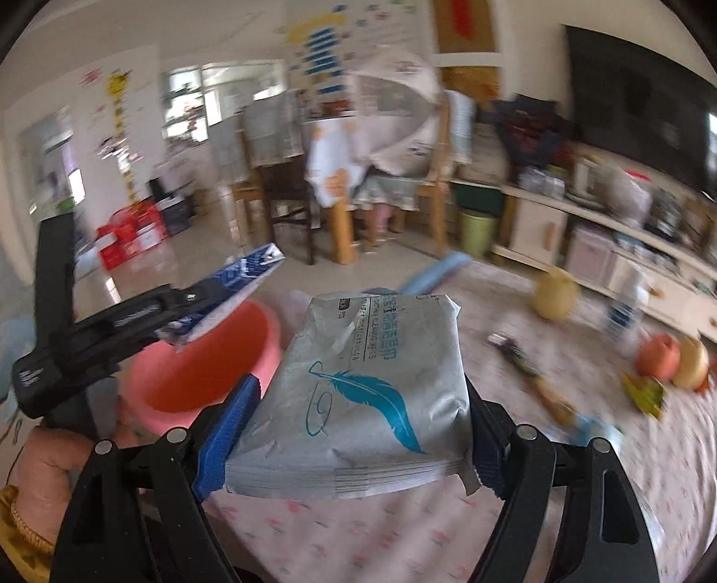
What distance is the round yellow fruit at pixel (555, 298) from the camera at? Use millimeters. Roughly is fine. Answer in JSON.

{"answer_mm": 359}

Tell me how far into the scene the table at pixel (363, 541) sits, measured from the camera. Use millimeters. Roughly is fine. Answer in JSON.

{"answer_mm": 168}

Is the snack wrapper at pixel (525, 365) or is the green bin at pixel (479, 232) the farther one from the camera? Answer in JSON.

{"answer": "green bin"}

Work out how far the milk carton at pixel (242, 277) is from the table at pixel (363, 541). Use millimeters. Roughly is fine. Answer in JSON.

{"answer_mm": 251}

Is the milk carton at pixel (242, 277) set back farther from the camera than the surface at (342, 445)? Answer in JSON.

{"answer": true}

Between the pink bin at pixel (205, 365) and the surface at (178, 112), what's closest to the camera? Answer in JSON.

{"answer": "pink bin at pixel (205, 365)"}

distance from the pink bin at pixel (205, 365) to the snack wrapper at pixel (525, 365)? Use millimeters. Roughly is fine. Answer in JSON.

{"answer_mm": 461}

